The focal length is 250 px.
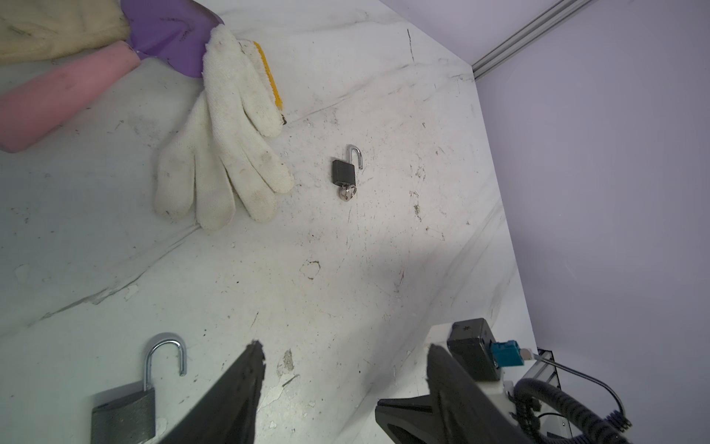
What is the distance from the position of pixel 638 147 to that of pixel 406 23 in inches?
20.18

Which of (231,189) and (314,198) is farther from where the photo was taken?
(314,198)

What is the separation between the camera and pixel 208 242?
22.1 cm

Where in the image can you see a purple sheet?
[169,34]

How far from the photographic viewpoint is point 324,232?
11.61 inches

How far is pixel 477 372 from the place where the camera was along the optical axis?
7.02 inches

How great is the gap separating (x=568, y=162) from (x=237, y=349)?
73.0 centimetres

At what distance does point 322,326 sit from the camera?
269 millimetres

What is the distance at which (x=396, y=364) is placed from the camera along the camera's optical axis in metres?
0.318

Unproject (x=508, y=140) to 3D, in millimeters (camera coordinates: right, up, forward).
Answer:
(422, 194, 659)

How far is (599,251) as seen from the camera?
53.5 cm

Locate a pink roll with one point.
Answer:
(57, 104)

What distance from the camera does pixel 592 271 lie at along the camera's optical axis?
54.4 centimetres

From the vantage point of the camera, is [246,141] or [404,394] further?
[404,394]

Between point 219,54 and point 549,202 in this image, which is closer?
point 219,54

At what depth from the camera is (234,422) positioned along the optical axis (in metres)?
0.072

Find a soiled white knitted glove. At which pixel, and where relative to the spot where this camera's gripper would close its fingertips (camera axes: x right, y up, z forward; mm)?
(223, 154), offset (-112, 105, 131)

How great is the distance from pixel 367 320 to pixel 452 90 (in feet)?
1.731

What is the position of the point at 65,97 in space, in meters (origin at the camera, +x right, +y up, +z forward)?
(-0.189, 0.075, 0.166)

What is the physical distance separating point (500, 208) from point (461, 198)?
0.180m

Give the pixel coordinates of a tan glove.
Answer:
(50, 30)
